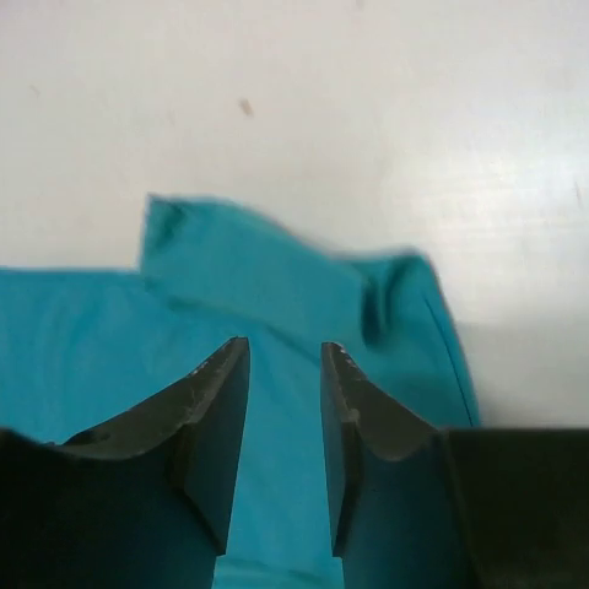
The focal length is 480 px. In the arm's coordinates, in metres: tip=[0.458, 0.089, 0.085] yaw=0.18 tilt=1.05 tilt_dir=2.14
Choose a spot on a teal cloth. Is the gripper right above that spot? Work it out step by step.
Teal cloth: pixel (44, 352)
Where the gripper would land: (375, 347)
Error right in the picture ≈ -0.269 m
Error up in the picture ≈ -0.012 m
Picture right, in the arm's axes = (cos(yaw), sin(yaw)) = (cos(0.18), sin(0.18)) = (0.984, 0.179)
Picture up, in the arm's axes = (-sin(yaw), cos(yaw)) = (-0.179, 0.984)
Move = error right × picture right + error up × picture up = -0.269 × (0.984, 0.179) + (-0.012) × (-0.179, 0.984) = (-0.263, -0.060) m
Target = tip + move = (0.458, 0.089) + (-0.263, -0.060) = (0.195, 0.029) m
Distance to move = √((-0.263)² + (-0.060)²) = 0.270 m
Lined up (within 0.02 m)? 0.270 ≥ 0.02, so no
